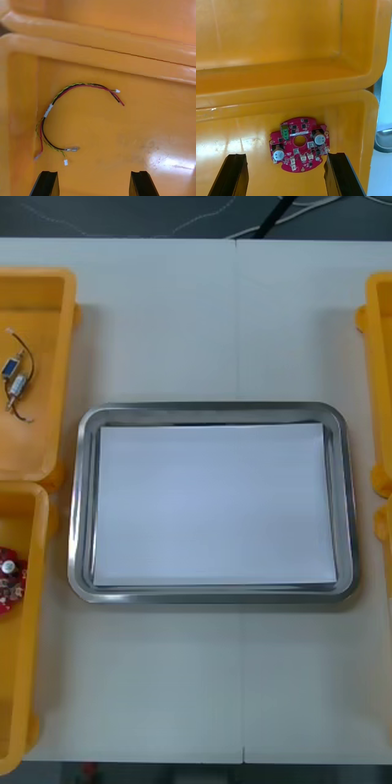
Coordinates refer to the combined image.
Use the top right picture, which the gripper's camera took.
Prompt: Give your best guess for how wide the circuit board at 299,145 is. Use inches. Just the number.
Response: 3.6

